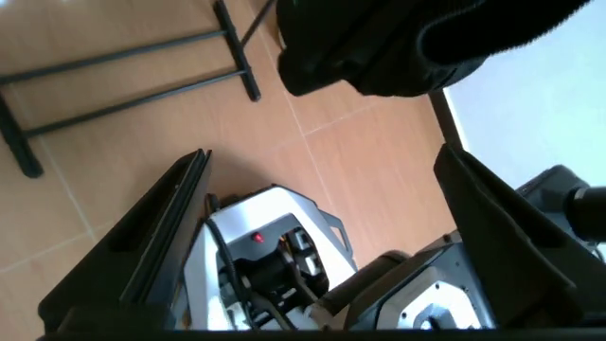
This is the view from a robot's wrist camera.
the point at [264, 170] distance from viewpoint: 121.8 cm.
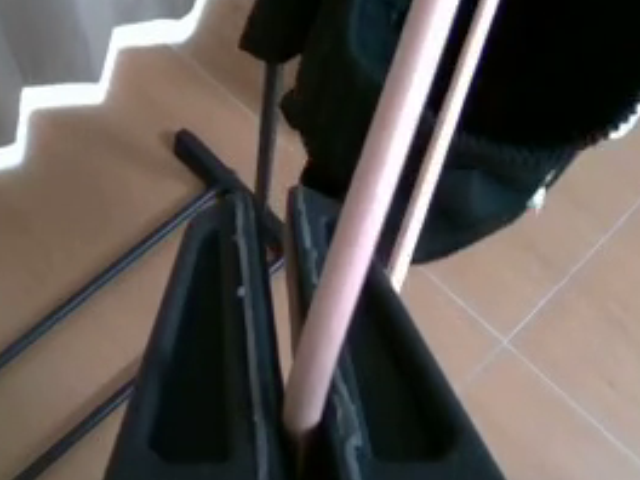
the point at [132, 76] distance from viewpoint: 137.7 cm.
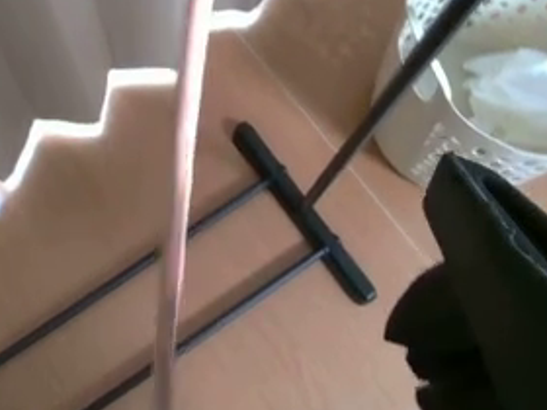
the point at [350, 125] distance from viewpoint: 128.9 cm.
